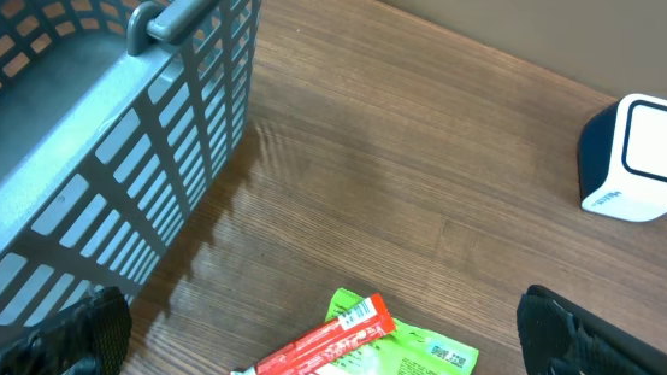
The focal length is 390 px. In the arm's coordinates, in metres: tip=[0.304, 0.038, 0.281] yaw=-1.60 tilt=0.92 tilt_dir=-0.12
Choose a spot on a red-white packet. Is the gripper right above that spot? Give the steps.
Red-white packet: at (364, 323)
Going straight down, the gripper lands at: (283, 347)
Error right in the picture ≈ 0.067 m
Error up in the picture ≈ 0.019 m
Picture right, in the arm's axes = (cos(yaw), sin(yaw)) = (cos(-1.60), sin(-1.60)) = (-0.029, -1.000)
Picture up, in the arm's axes = (-sin(yaw), cos(yaw)) = (1.000, -0.029)
Move = error right · picture right + error up · picture up = 0.067 · (-0.029, -1.000) + 0.019 · (1.000, -0.029) = (0.017, -0.068) m
Target = tip + move = (0.304, 0.038) + (0.017, -0.068) = (0.321, -0.030) m
Length of the move = √(0.017² + (-0.068)²) = 0.070 m
Lined up (within 0.02 m)? 0.070 ≥ 0.02, so no
